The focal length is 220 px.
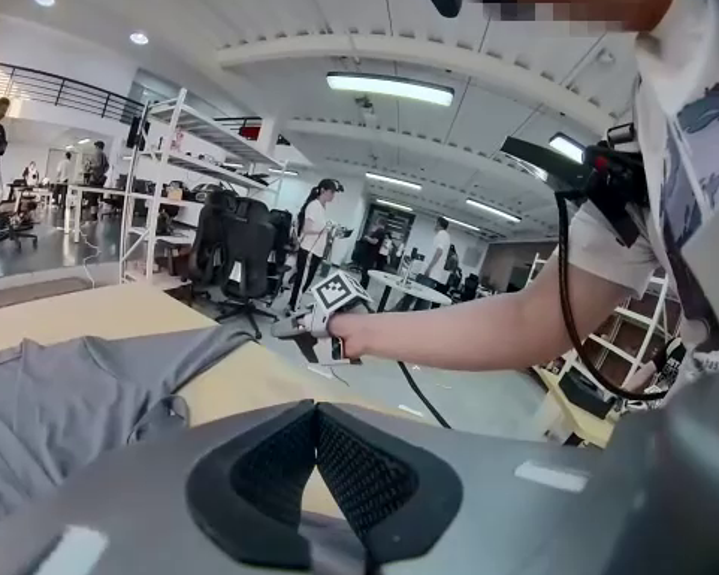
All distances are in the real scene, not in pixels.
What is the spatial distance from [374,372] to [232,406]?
71.79 inches

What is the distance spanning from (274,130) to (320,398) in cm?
405.5

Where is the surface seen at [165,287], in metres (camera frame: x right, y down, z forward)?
(-1.760, -0.010, 1.591)

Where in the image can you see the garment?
(17, 393)

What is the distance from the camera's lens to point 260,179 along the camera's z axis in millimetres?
2788

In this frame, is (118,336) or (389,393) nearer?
(118,336)

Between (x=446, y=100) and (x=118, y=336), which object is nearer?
(x=118, y=336)

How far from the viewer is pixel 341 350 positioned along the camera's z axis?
37.1 cm

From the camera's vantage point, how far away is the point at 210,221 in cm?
148.1

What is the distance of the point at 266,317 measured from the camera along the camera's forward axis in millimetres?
2216

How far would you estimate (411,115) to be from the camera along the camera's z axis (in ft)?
8.725

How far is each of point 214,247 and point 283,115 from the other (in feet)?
9.842

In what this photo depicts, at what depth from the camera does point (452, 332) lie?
31.2 centimetres

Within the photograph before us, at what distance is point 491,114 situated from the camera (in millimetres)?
2083

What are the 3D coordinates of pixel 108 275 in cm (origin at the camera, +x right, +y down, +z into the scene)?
(-244.3, -14.3, 138.7)

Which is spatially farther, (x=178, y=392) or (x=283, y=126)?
(x=283, y=126)

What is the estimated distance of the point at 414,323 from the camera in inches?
13.46

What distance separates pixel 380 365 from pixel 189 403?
6.739 ft
